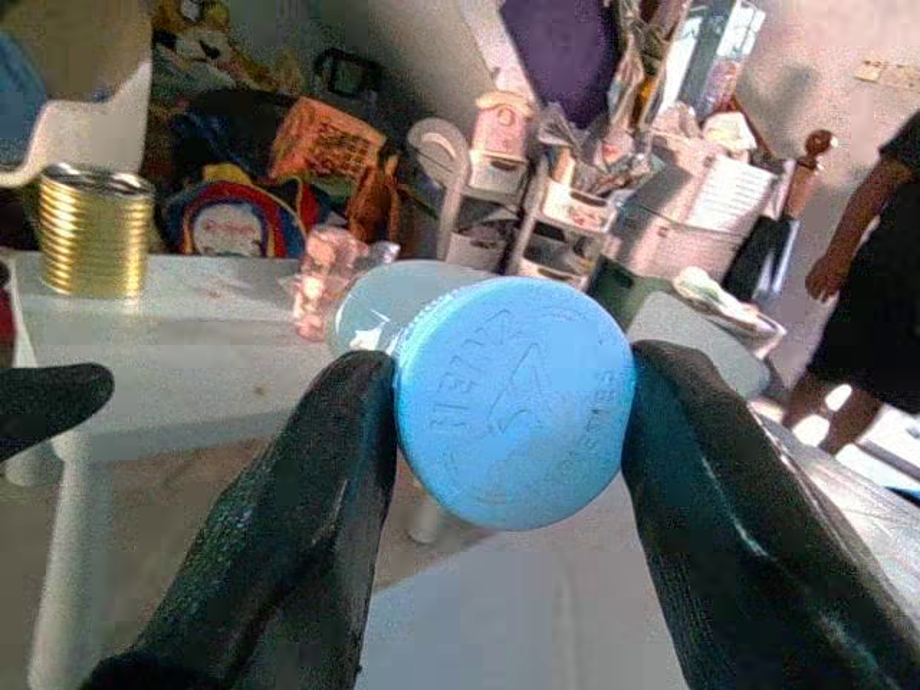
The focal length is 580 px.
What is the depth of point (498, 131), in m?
1.428
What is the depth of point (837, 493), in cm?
48.1
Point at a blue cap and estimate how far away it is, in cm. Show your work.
Position in the image: (513, 391)
Opposite edges: (513, 278), (513, 529)
Size in the image = 529 − 278 = 251 px
Real size ≈ 3.9 cm
Distance from the camera = focal length × real size ÷ size in the image = 580 × 3.9 ÷ 251 = 9.0 cm
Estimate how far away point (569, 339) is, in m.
0.089
